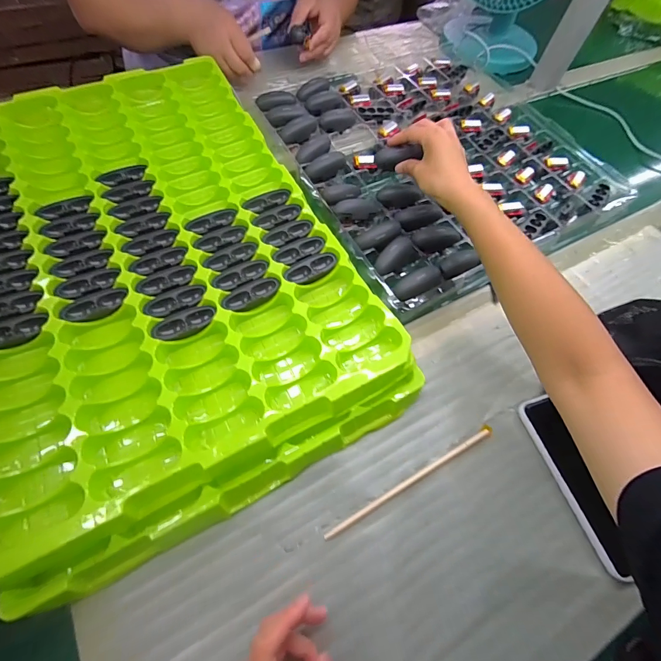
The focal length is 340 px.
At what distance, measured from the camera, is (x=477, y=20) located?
0.726 m

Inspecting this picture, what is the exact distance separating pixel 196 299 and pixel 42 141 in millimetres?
330

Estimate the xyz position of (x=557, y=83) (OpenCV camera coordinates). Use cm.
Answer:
(43.3, -47.0, 64.7)

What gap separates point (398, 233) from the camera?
0.447 m

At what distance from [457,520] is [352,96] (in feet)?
2.103

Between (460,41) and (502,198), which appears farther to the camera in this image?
(460,41)

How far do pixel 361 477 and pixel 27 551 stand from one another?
0.272 meters

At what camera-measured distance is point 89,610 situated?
0.887 ft

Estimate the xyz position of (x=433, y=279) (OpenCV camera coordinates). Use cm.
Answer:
(12.3, -6.0, 40.5)

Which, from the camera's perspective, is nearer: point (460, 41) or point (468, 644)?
point (468, 644)

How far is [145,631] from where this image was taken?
10.70 inches

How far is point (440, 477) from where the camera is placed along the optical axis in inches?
13.24

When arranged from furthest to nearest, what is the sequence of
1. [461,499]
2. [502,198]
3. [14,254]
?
[502,198]
[14,254]
[461,499]

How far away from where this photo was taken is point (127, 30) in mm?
564

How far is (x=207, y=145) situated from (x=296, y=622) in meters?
0.540

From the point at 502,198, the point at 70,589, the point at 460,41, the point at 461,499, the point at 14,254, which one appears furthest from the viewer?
the point at 460,41

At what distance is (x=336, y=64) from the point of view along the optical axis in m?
0.690

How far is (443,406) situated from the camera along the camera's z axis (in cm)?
36.8

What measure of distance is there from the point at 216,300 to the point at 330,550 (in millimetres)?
267

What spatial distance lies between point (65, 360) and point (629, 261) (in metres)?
0.698

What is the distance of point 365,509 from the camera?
31.5 centimetres

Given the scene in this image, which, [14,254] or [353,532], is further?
[14,254]

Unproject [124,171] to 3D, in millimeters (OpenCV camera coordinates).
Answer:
(-273, -211, 449)
